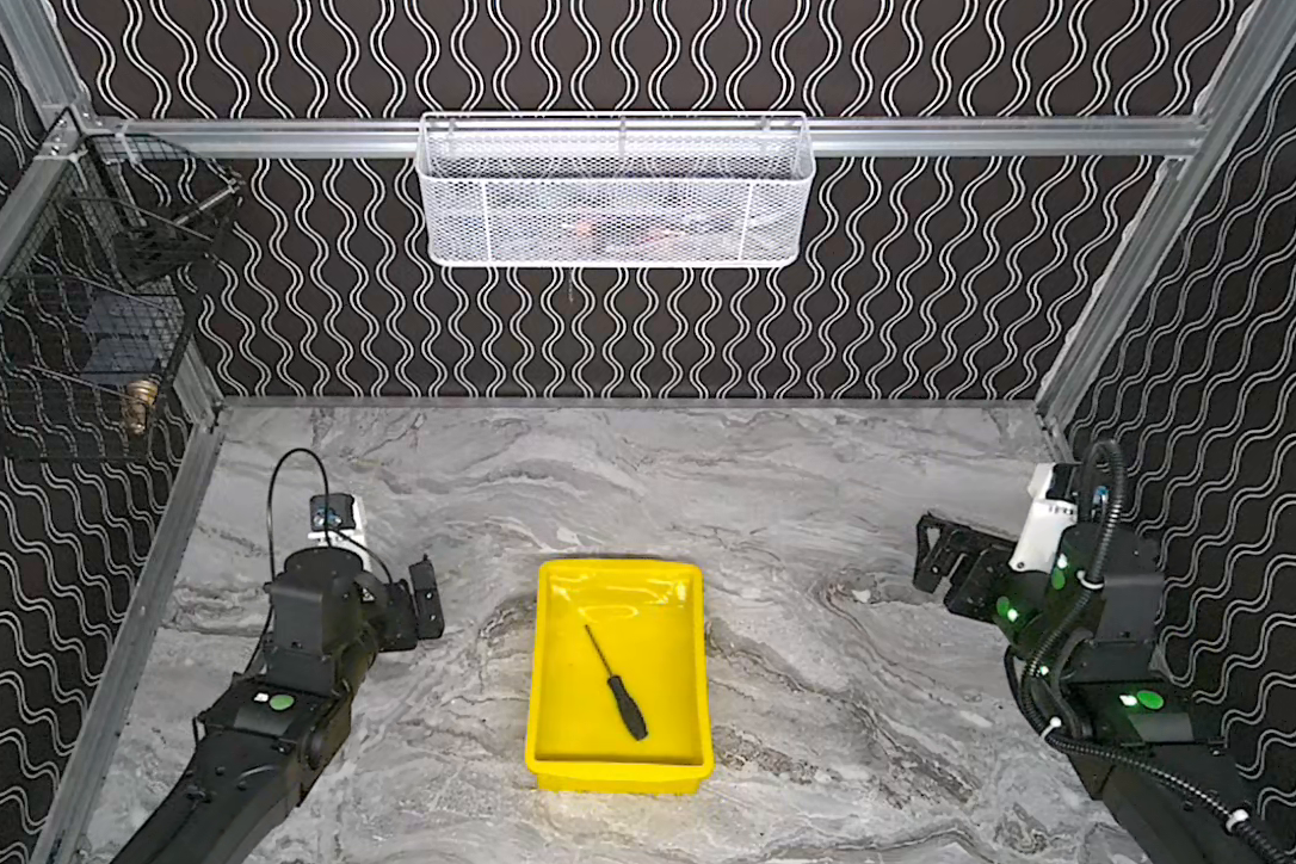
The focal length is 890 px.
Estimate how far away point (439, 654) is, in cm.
99.4
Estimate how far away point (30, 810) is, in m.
0.891
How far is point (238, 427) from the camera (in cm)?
121.5
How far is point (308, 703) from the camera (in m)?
0.616
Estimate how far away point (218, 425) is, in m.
1.244
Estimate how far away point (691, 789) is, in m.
0.888
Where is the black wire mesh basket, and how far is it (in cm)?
(73, 313), 96.1 cm
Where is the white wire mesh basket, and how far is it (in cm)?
(750, 204), 87.8 cm
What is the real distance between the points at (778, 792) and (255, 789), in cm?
54.1
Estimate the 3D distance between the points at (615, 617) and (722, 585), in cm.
13.3
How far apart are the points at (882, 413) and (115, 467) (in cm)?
98.0
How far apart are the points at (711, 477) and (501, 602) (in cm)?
32.2
